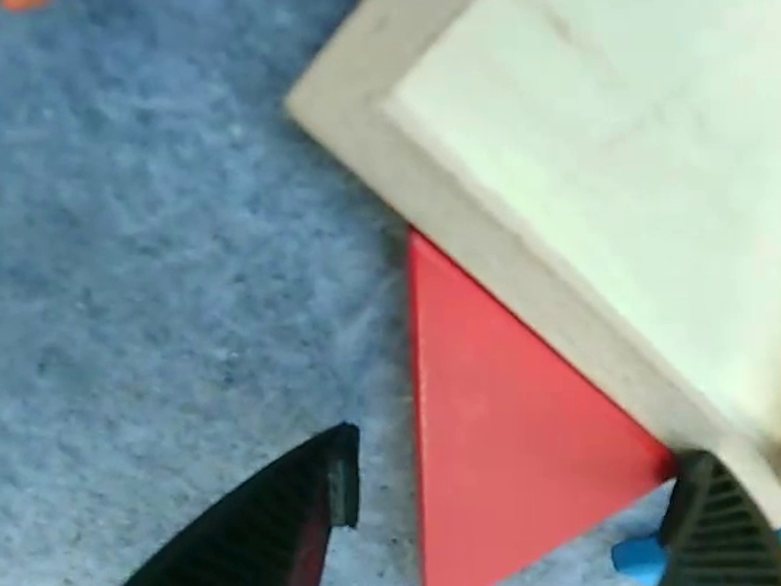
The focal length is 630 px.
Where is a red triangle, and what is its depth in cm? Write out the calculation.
Pixel: (528, 454)
Opposite edges: (417, 427), (631, 419)
Size in pixels = √((631 - 417)² + (427 - 419)²) = 214 px
True size ≈ 3.6 cm
Distance = focal length · true size / size in pixels = 630 · 3.6 / 214 = 10.6 cm
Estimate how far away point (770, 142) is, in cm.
8.5
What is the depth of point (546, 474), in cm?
11.2
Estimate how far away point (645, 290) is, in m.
0.10
